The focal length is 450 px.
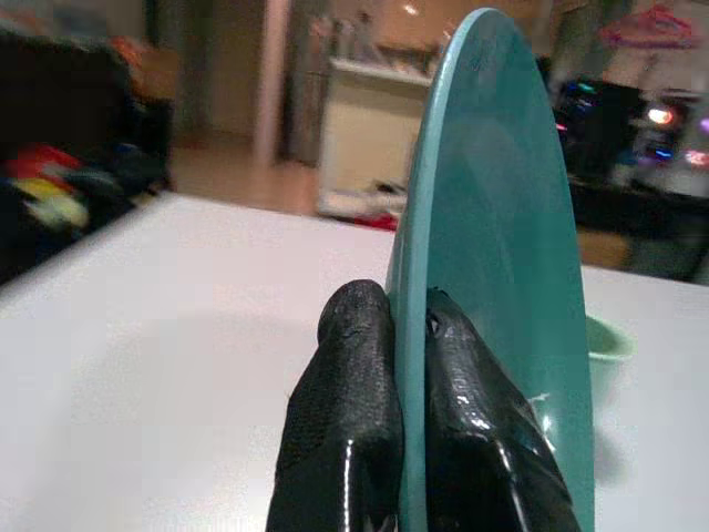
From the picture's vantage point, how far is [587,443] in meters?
0.20

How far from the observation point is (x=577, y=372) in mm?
206

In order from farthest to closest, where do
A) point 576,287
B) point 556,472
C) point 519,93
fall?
point 576,287, point 519,93, point 556,472

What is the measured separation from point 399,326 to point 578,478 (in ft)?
0.57

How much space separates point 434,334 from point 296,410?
0.02 meters

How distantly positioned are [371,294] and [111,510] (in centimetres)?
22.5

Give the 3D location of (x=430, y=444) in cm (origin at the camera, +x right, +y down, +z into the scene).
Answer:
(1.0, 2.4, 6.0)

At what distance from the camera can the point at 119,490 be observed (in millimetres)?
235

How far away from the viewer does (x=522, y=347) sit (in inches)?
8.30

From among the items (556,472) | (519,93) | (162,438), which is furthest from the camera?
(162,438)

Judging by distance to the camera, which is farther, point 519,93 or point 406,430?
point 519,93

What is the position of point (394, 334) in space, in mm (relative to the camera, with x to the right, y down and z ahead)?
(6, 11, 74)

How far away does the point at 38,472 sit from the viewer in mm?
237

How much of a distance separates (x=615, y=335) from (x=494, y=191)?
222mm

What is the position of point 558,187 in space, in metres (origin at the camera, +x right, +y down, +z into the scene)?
(0.085, -0.034, 0.191)

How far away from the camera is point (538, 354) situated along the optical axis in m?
0.21

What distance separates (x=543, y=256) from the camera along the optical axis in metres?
0.20

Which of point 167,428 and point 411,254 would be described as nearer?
point 411,254

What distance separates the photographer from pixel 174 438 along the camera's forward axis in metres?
0.27

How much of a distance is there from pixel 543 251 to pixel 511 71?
0.09 m

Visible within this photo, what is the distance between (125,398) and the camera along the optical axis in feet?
0.97

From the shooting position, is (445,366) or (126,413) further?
(126,413)

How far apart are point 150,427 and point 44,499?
2.41 inches
